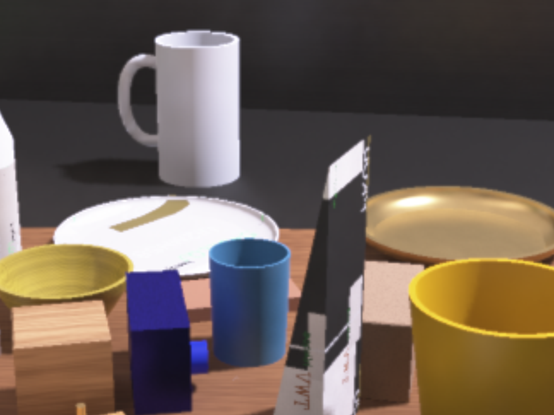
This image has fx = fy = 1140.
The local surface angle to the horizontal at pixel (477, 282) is 82 degrees.
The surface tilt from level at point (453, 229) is 0 degrees.
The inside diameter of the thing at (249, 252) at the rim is 4.3 centimeters.
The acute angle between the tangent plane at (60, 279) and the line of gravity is 33 degrees.
